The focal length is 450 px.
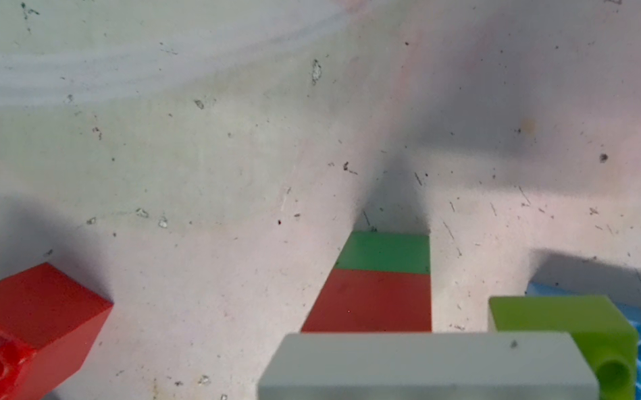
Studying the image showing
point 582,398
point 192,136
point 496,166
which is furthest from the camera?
point 192,136

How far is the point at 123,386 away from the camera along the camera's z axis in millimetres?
228

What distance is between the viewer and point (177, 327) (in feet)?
0.71

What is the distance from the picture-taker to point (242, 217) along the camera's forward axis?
20.4cm

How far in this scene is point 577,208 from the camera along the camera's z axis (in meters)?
0.17

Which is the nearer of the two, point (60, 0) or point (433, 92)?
point (433, 92)

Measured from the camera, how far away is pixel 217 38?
19.5 cm

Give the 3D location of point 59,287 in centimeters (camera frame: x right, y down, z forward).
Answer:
(-10.2, 3.2, 21.6)

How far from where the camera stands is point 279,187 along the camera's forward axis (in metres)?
0.20

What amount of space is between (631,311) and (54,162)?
0.24 meters

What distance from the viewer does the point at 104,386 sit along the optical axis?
230mm

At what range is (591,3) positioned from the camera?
0.518 ft

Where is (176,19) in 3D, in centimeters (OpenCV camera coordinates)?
(-5.6, -6.9, 19.8)

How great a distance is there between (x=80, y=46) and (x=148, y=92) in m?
0.03

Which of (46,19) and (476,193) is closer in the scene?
(476,193)

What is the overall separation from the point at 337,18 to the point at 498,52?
0.217 ft

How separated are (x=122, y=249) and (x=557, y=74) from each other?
0.637 feet

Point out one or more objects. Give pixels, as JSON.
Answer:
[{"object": "lime brick", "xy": [569, 324]}, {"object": "white eight-stud brick", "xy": [429, 379]}, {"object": "red-over-green column", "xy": [381, 289]}]
